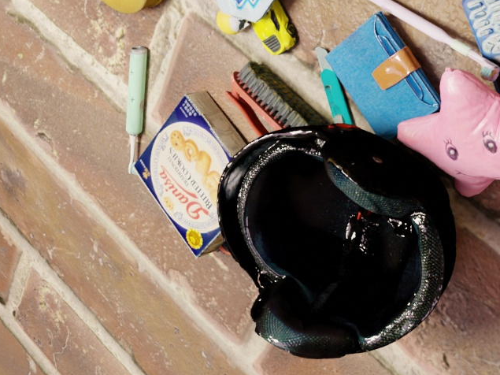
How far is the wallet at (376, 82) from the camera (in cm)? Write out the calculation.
Opposite edges: (364, 22), (427, 115)
True span ≈ 13.2 cm
Span in pixels = √((427 - 364)² + (115 - 22)²) = 112 px
Focal length ≈ 720 px
Depth = focal length × true span / span in pixels = 720 × 13.2 / 112 = 84.9 cm
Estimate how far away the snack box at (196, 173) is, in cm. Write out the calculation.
Opposite edges: (151, 140), (223, 242)
True span ≈ 18.3 cm
Span in pixels = √((223 - 151)² + (242 - 140)²) = 125 px
Depth = focal length × true span / span in pixels = 720 × 18.3 / 125 = 105.4 cm
